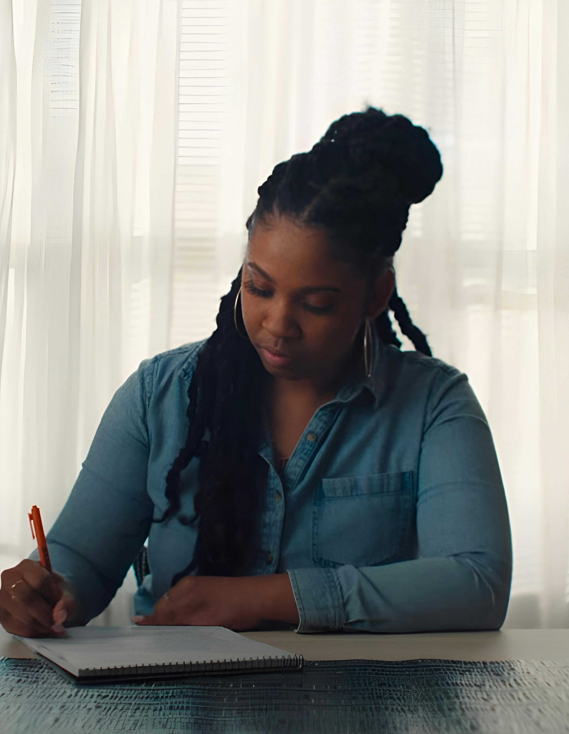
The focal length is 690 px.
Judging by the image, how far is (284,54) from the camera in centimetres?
147

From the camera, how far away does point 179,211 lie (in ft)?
4.93

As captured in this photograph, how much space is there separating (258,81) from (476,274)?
0.63m

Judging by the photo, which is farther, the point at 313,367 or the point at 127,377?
the point at 127,377

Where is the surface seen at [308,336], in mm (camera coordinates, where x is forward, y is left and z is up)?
(1115, -38, 49)

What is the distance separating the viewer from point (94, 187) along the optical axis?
58.6 inches

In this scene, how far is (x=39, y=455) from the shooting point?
4.92 feet

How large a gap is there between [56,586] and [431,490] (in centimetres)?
54

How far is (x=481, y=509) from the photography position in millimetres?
982

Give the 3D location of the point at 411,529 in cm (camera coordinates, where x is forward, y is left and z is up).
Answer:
(109, -20, -25)

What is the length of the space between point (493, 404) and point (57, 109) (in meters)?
1.13

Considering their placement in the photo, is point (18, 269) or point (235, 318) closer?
point (235, 318)

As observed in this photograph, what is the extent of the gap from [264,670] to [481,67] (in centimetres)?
135

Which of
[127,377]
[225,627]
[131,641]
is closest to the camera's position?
[131,641]

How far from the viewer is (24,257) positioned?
59.5 inches

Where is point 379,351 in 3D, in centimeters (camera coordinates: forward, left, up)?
(117, -16, 3)

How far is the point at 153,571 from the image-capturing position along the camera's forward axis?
1.14 meters

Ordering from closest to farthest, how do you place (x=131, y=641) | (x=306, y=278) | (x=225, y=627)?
1. (x=131, y=641)
2. (x=225, y=627)
3. (x=306, y=278)

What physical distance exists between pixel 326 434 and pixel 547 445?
24.3 inches

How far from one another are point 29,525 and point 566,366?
121 cm

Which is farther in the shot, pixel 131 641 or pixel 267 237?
pixel 267 237

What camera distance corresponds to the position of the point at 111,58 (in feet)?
4.86

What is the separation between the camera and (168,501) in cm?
111
